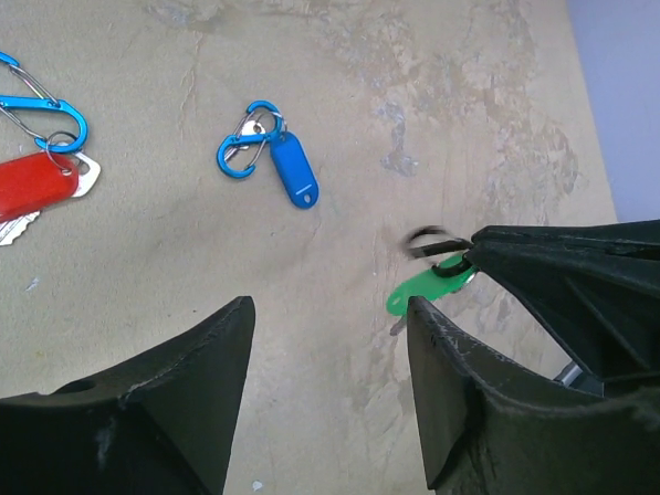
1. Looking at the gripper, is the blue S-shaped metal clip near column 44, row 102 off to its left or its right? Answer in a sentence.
The side of the gripper that the blue S-shaped metal clip near column 44, row 102 is on is the left.
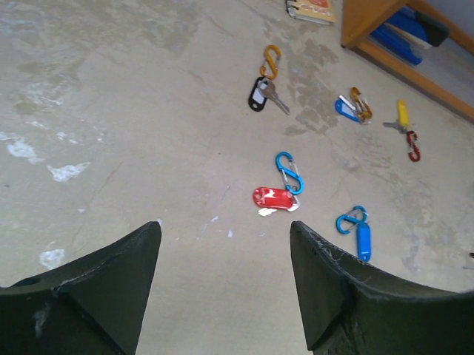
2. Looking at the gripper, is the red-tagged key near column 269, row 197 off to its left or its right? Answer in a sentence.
The side of the gripper that the red-tagged key near column 269, row 197 is on is the right.
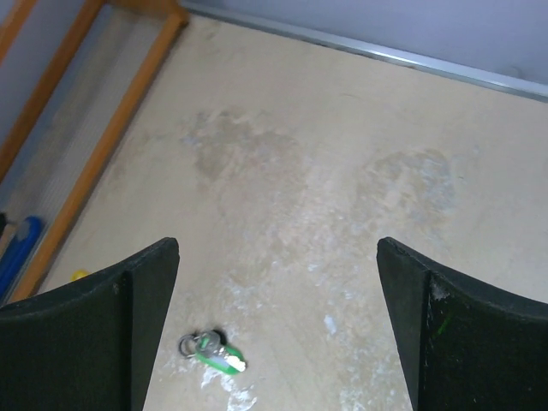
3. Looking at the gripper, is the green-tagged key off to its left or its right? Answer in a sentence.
The side of the gripper that the green-tagged key is on is the left.
